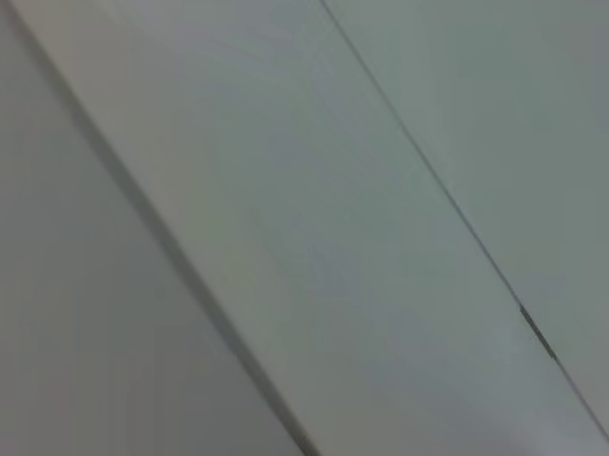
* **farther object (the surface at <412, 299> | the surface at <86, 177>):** The surface at <86, 177>.
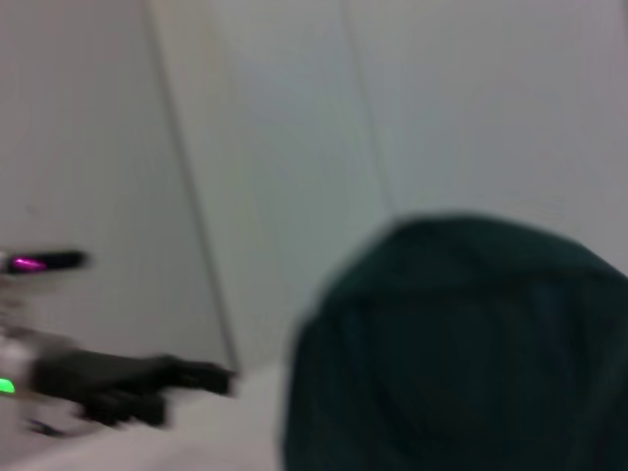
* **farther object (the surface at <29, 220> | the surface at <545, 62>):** The surface at <29, 220>.
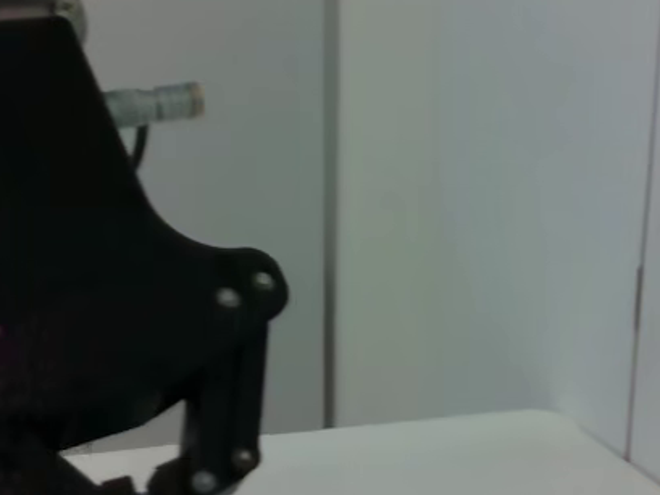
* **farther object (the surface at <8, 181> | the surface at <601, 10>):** The surface at <601, 10>.
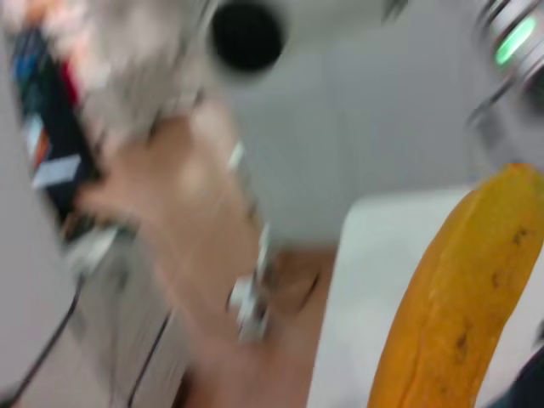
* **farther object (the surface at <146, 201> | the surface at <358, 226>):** The surface at <146, 201>.
